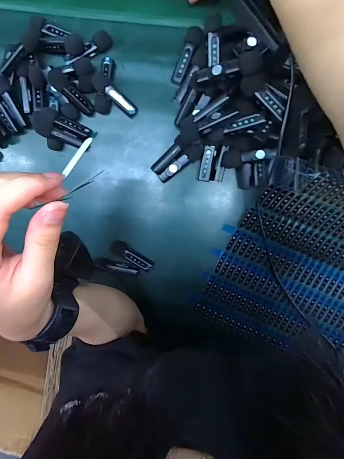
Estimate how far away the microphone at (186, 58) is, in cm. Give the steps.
Opposite edges: (198, 26), (176, 85)
Physical size parallel to the image plane ~ 7.7 cm
Apparent size = sqrt((198 - 176)**2 + (85 - 26)**2) = 63 px
Focal length ~ 270 px
Depth = focal length * physical size / apparent size = 270 * 7.7 / 63 = 33.0 cm
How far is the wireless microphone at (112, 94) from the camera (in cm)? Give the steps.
Opposite edges: (93, 74), (133, 117)
Physical size parallel to the image plane ~ 7.5 cm
Apparent size = sqrt((133 - 93)**2 + (117 - 74)**2) = 59 px
Depth = focal length * physical size / apparent size = 270 * 7.5 / 59 = 34.3 cm
